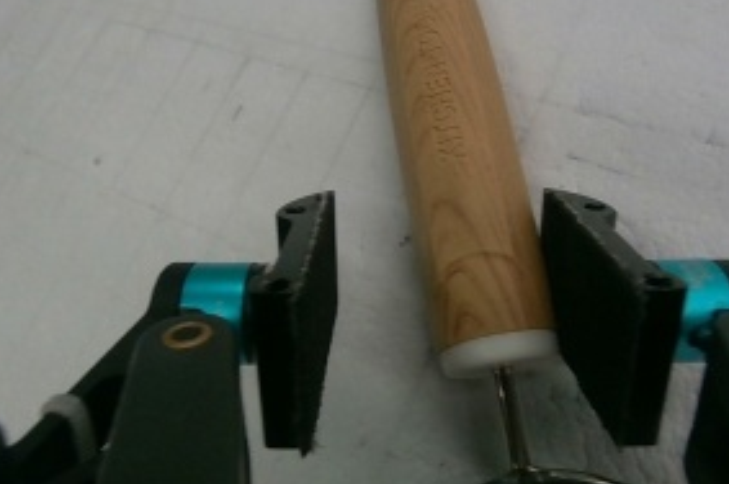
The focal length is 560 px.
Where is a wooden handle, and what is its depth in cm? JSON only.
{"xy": [467, 189], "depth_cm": 9.9}
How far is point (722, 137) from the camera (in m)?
0.107
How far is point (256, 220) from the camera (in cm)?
13.3
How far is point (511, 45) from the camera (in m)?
0.129
